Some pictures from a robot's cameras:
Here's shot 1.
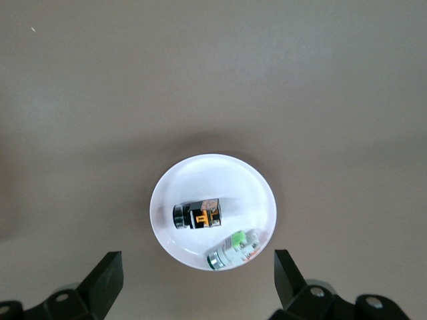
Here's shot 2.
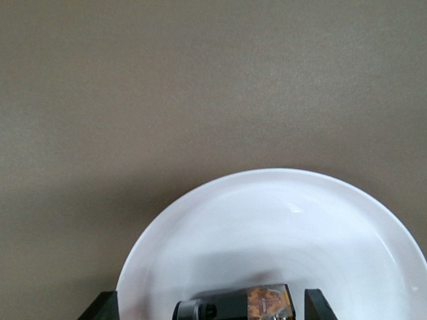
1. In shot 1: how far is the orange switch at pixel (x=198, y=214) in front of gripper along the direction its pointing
Roughly 0.195 meters.
